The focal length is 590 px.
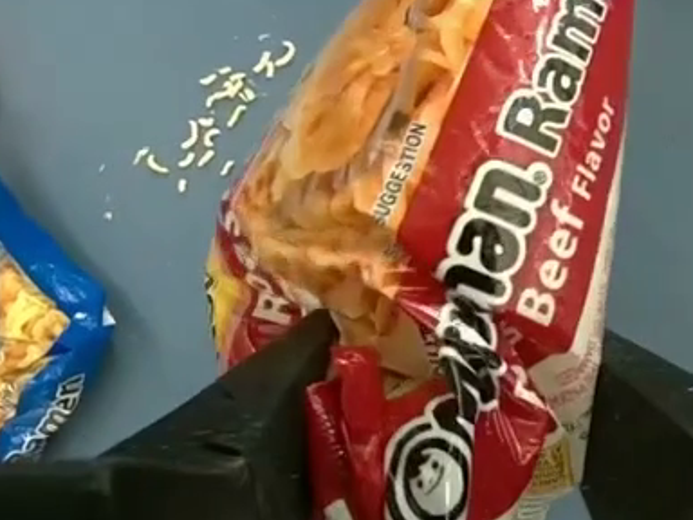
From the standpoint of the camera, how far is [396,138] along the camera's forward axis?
0.263 ft

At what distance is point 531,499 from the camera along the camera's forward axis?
0.083 m

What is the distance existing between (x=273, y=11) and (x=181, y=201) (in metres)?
0.066

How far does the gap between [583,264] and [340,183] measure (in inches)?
1.40

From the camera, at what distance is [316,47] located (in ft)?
0.577

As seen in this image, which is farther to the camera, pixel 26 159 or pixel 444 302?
pixel 26 159

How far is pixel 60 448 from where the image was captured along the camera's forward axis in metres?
0.200

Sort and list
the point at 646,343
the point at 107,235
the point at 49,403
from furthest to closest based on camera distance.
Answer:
the point at 107,235
the point at 49,403
the point at 646,343

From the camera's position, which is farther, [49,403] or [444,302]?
[49,403]

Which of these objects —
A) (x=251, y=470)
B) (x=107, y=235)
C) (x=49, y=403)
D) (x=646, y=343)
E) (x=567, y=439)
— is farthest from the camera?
(x=107, y=235)

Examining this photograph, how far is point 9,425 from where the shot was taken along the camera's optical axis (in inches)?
7.02

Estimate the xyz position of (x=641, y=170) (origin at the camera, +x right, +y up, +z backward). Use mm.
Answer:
(68, 21, -130)

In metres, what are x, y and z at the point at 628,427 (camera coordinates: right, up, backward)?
(0.037, -0.022, -0.075)

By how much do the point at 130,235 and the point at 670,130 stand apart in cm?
16.2

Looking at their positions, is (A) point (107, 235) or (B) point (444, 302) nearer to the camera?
(B) point (444, 302)

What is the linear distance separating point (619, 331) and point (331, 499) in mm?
81

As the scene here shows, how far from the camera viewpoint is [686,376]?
75 mm

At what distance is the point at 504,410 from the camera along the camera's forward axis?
0.237 ft

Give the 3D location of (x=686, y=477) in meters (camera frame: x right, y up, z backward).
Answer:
(0.038, -0.024, -0.063)

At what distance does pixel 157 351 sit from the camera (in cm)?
18.7

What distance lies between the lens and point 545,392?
0.256 ft

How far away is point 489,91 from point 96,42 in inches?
7.51

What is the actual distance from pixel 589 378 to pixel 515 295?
0.057 ft
